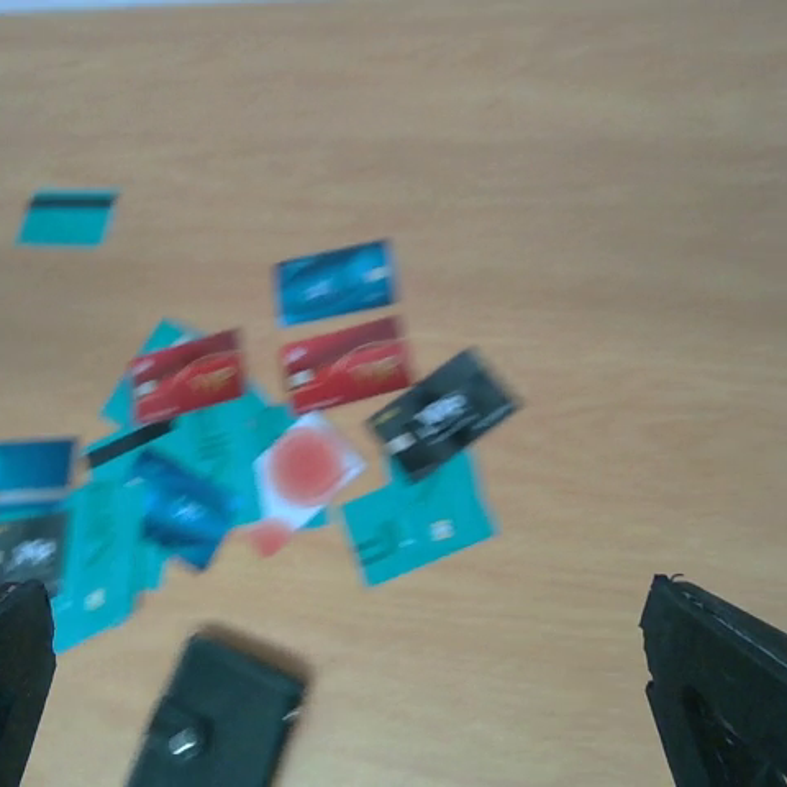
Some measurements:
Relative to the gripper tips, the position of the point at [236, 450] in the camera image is higher.
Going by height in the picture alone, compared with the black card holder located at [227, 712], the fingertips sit higher.
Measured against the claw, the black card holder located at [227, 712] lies left.
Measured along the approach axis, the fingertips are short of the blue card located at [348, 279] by 375 mm.
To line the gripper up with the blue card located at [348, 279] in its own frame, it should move 1 mm to the right and 58 mm down.
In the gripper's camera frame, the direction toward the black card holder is down.
